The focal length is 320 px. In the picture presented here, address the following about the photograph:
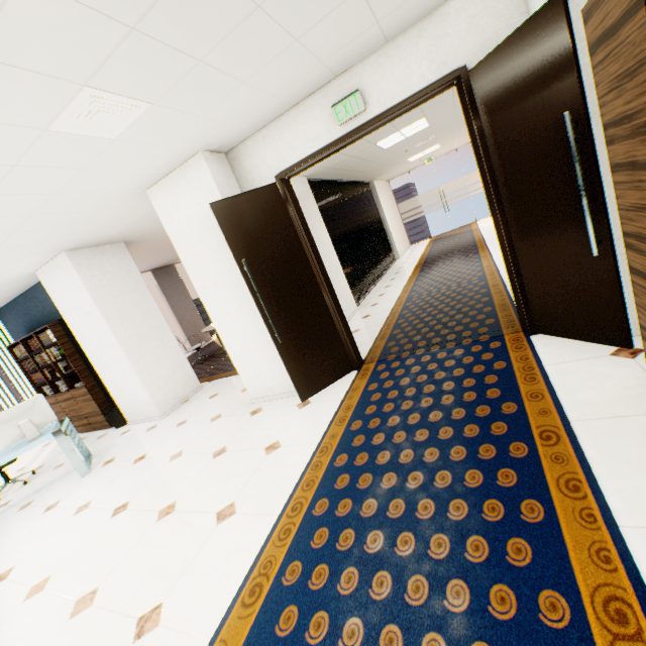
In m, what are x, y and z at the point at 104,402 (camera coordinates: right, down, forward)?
(-4.16, 1.51, 6.14)

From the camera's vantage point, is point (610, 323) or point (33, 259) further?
point (33, 259)

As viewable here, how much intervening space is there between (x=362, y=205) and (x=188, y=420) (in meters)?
8.29

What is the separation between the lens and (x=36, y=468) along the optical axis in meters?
5.66

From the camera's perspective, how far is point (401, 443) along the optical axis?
251 centimetres

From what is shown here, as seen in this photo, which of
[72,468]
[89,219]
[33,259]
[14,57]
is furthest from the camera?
[72,468]

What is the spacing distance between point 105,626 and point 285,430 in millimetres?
1871

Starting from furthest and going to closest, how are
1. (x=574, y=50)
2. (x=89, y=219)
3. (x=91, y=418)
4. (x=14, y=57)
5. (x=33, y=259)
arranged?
(x=91, y=418) > (x=33, y=259) > (x=89, y=219) > (x=574, y=50) > (x=14, y=57)

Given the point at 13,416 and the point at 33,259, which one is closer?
the point at 13,416

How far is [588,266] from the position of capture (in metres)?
2.49

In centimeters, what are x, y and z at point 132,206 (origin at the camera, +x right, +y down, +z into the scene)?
(-246, -151, 418)

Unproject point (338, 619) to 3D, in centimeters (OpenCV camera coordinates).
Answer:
(7, 140, 153)

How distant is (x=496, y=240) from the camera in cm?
833

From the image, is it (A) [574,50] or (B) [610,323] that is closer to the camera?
(A) [574,50]

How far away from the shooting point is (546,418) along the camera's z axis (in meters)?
2.17

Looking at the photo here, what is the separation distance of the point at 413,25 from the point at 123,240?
526 cm

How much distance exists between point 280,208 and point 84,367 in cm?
506

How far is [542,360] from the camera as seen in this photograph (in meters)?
2.79

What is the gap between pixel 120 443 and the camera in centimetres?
514

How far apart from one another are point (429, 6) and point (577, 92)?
1391 mm

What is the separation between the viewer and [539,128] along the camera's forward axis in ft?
7.80

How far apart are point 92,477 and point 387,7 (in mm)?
5950

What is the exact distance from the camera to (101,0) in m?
1.46
